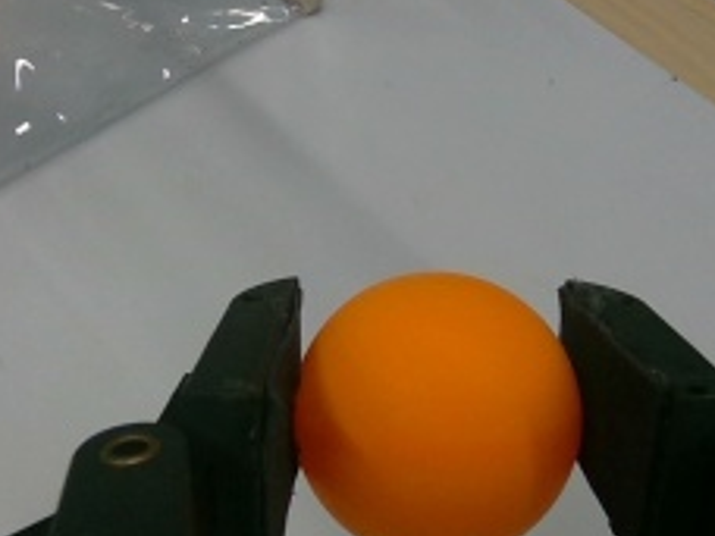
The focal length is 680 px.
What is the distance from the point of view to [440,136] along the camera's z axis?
28.8 centimetres

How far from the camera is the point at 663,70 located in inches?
12.48

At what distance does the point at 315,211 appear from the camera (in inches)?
10.46

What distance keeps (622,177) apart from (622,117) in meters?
0.034

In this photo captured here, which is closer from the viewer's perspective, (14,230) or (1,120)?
(14,230)

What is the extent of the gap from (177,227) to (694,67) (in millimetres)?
273

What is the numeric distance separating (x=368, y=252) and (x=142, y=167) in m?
0.096

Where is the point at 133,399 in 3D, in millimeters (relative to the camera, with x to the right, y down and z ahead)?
(-73, 43, 223)

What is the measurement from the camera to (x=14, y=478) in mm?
209

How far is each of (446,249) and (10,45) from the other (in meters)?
0.210

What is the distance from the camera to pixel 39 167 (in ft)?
0.885

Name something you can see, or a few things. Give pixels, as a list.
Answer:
- orange ball (440, 415)

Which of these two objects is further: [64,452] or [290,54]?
[290,54]

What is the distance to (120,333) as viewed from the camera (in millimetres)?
235

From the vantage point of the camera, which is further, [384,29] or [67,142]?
[384,29]

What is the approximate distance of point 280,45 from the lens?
0.312 meters

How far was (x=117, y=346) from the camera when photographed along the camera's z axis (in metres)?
0.232

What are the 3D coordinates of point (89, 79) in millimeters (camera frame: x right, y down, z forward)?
(-114, -80, 295)
